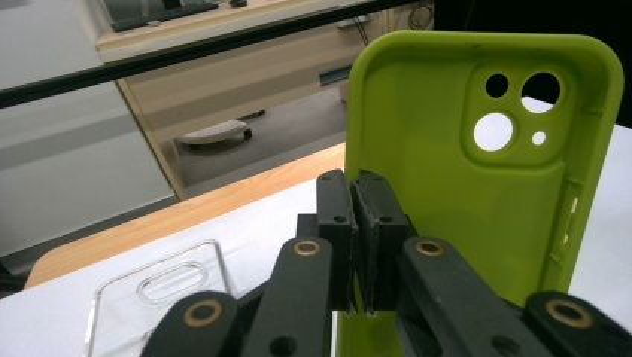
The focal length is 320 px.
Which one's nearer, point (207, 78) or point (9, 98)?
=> Point (9, 98)
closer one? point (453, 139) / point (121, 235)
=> Point (453, 139)
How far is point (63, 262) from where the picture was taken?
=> 42.8 centimeters
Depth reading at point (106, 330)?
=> 31.0 centimeters
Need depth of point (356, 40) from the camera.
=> 149.1 centimeters
